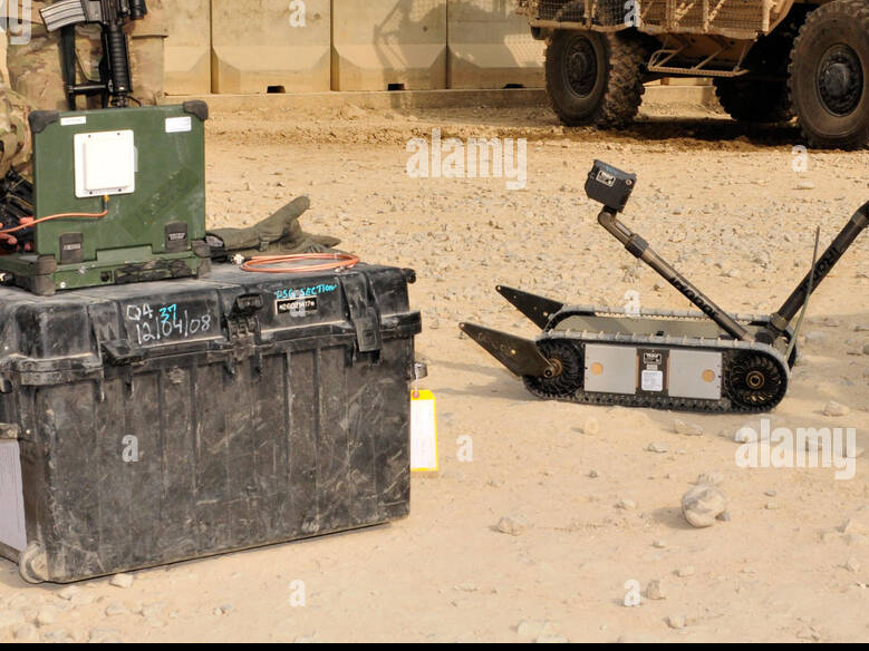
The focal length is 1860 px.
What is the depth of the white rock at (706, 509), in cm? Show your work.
Endpoints: (680, 507), (726, 506)
Real span ≈ 10.8 cm
Span in the image = √((726 − 680)² + (507 − 506)²) = 46 px
Distance = focal length × real span ÷ span in the image = 1860 × 10.8 ÷ 46 = 436.7 cm
